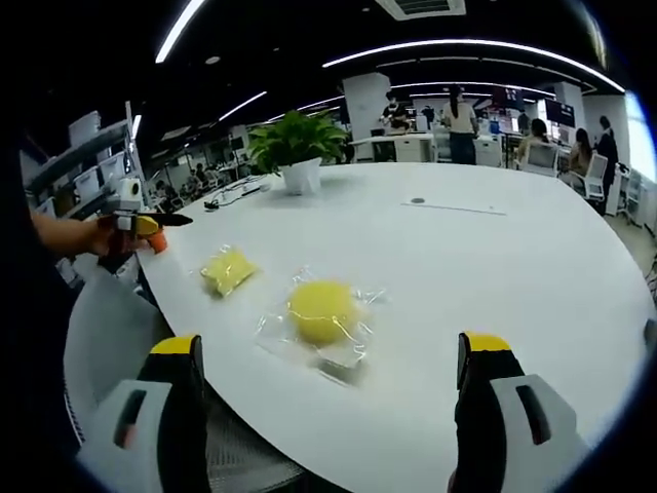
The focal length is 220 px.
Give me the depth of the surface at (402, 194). 61.5 centimeters
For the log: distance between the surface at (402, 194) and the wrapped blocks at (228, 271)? 51.7 centimeters
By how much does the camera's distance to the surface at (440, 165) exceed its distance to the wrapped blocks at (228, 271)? 52.7 centimeters
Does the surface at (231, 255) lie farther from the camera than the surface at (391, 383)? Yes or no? Yes
